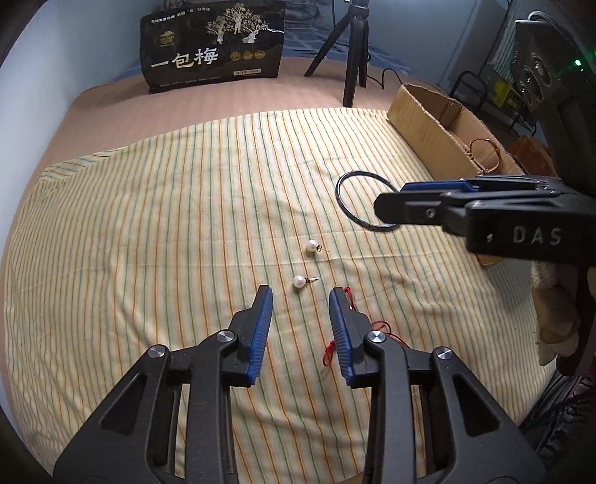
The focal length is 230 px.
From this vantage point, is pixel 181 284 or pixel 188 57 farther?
pixel 188 57

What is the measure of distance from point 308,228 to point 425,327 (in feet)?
0.403

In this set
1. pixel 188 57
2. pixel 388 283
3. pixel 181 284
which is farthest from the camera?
pixel 188 57

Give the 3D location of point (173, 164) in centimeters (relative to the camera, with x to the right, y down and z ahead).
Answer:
(-12.3, -6.9, 19.3)

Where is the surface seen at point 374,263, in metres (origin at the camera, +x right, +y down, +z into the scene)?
(0.059, 0.022, 0.171)

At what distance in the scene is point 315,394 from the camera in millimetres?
120

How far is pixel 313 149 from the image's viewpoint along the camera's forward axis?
22.8 cm

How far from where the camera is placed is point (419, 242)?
187 mm

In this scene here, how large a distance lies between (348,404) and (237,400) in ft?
0.235

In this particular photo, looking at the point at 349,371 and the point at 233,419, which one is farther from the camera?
the point at 233,419

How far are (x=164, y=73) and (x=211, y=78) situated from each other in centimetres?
8.1

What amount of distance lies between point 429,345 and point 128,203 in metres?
0.280

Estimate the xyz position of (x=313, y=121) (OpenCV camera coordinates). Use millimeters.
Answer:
(19, -138, 256)

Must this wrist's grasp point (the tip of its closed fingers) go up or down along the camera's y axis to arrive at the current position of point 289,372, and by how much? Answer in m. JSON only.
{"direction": "down", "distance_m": 0.052}

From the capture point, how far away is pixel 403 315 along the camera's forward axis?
0.499 feet

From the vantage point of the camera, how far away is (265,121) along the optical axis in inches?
9.62

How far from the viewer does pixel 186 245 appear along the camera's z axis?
157 millimetres

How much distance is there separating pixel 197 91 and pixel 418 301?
395 millimetres

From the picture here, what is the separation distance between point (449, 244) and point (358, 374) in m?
0.189

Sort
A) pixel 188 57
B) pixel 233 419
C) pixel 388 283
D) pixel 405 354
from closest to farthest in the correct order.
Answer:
pixel 405 354
pixel 233 419
pixel 388 283
pixel 188 57

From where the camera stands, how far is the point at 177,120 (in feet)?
0.773

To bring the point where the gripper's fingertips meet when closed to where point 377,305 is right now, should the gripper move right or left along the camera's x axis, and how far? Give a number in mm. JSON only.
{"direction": "right", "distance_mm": 58}

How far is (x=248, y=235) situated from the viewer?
0.169 m

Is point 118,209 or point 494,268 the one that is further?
point 494,268

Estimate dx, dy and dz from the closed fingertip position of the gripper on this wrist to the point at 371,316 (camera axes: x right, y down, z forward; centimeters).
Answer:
(5.2, 2.3, 1.9)

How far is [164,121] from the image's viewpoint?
0.763ft

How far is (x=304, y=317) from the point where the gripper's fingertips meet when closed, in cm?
2.5
